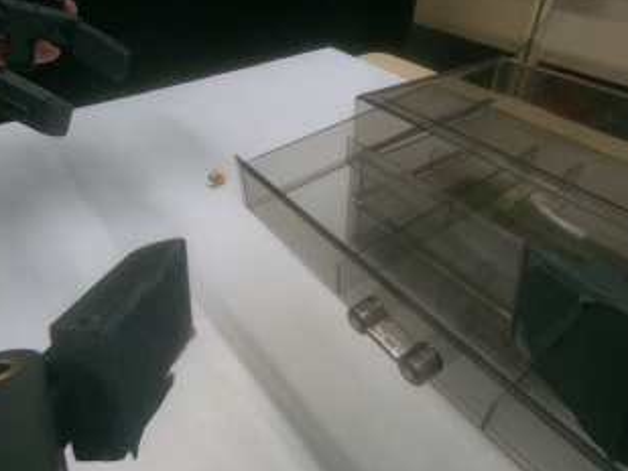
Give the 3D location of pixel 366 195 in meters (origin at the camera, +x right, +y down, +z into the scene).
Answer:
(0.032, -0.024, 0.268)

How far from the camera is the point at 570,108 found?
27.6 cm

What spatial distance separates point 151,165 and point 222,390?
0.24 metres

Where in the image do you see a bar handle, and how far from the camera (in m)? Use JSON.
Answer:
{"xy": [393, 342], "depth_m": 0.147}

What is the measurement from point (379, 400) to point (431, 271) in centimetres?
7.6

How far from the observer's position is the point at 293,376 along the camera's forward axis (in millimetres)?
229

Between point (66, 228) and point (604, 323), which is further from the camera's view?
point (66, 228)

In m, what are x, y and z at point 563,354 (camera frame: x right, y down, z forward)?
(0.046, 0.022, 0.081)

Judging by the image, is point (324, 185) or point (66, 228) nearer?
point (324, 185)

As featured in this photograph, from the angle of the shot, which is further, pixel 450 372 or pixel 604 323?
pixel 450 372

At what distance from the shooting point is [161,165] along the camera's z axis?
38.4 cm

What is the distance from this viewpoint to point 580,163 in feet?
0.90

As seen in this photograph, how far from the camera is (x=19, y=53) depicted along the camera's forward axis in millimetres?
292

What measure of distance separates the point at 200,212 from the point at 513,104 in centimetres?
23.6

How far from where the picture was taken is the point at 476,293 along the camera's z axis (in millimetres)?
226

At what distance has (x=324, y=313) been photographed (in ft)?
0.86

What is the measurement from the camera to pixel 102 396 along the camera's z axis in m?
0.06

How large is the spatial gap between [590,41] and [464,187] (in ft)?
4.52
